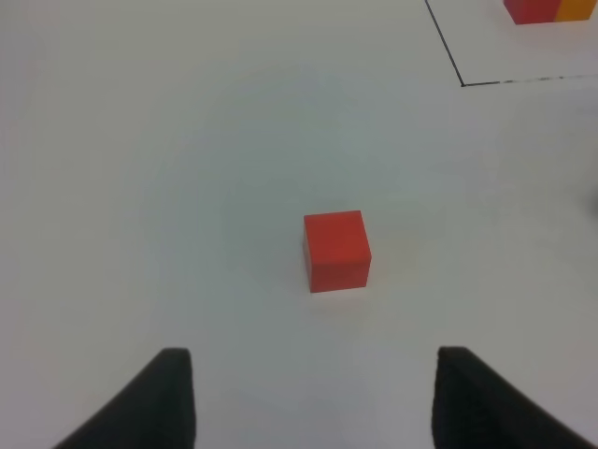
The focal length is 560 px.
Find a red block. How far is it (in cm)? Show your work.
Pixel: (336, 249)
Edge pixels: (334, 212), (342, 289)
Size in the image = √((342 - 334)² + (289 - 212)²) = 77 px
True size ≈ 5.2 cm
Distance = focal length · true size / size in the image = 560 · 5.2 / 77 = 37.8 cm
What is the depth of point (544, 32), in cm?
57.8
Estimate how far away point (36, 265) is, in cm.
39.1
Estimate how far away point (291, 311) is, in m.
0.370
